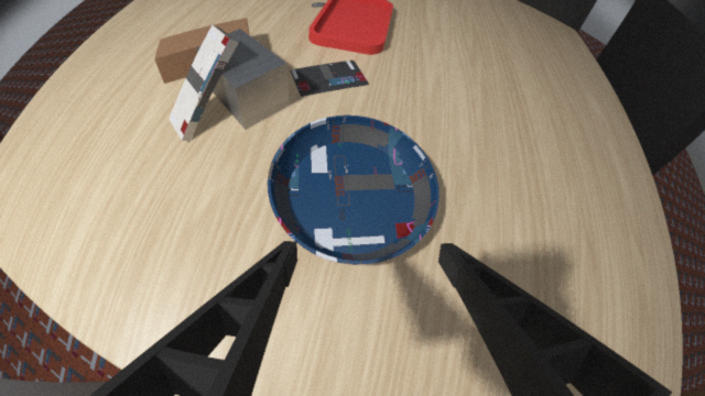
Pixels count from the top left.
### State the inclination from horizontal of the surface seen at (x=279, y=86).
approximately 90 deg

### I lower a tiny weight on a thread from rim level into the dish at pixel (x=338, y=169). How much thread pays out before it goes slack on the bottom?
approximately 2.3 centimetres

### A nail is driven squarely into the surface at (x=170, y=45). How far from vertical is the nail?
approximately 0 deg

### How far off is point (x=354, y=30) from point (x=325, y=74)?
approximately 12.2 centimetres

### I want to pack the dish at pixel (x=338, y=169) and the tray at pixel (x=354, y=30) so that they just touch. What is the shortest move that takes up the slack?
approximately 15.0 centimetres

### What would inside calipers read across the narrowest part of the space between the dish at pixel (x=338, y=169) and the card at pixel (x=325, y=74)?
approximately 6.7 centimetres

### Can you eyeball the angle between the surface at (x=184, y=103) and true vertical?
approximately 43 deg

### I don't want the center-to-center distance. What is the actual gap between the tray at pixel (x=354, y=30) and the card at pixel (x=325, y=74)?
approximately 2.1 centimetres

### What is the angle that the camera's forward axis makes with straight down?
approximately 29 deg

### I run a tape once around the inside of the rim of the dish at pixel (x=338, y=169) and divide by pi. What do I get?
approximately 14.0 centimetres

